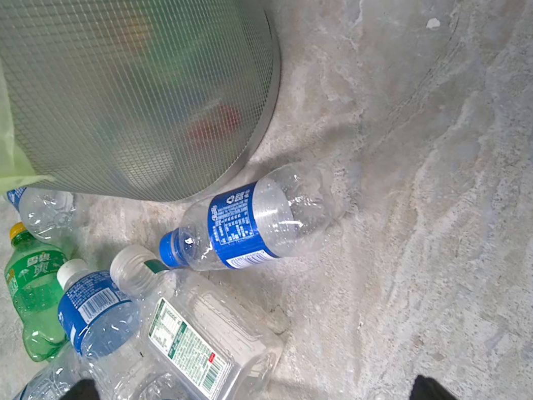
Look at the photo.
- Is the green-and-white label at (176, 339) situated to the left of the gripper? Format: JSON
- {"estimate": true}
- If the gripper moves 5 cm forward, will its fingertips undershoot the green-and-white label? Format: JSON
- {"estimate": true}
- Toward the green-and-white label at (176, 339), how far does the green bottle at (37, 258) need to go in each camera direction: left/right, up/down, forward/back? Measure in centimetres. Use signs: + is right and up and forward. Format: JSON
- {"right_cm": 17.9, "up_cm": -3.4, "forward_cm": -12.6}
